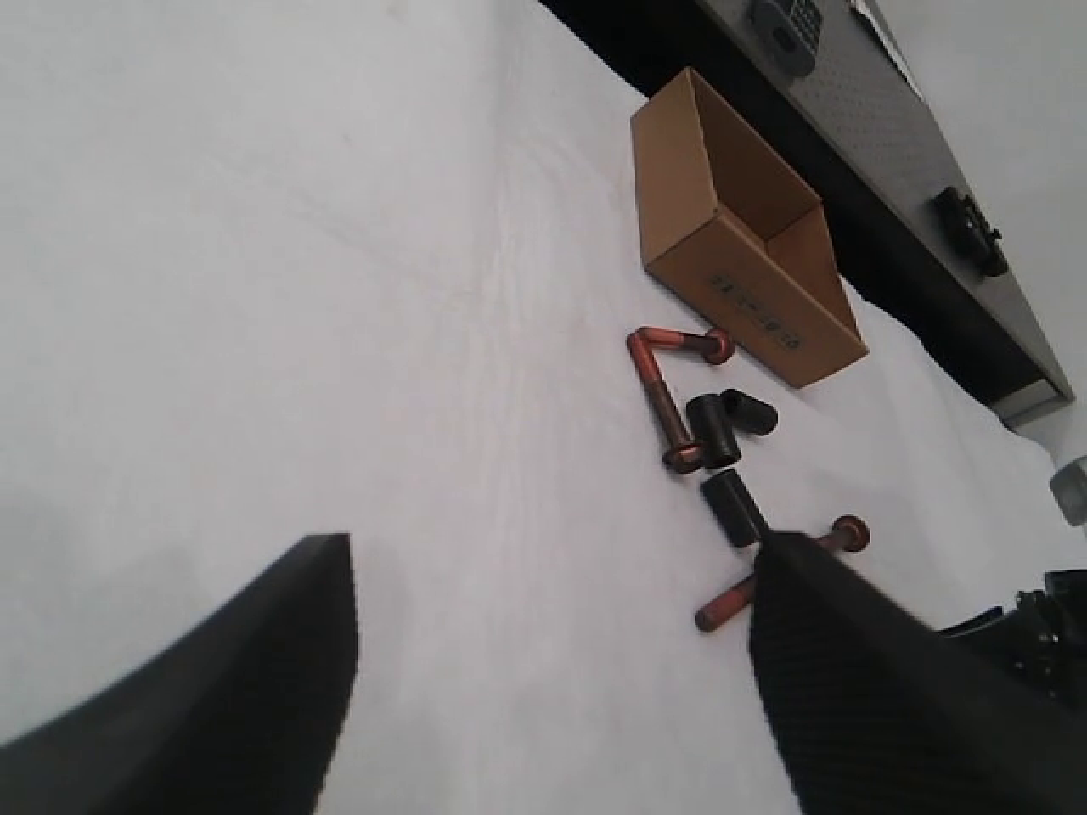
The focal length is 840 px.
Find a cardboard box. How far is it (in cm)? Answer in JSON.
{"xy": [697, 204], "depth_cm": 45.5}
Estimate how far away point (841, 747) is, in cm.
9.1
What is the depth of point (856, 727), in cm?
8.7
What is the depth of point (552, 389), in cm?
35.5
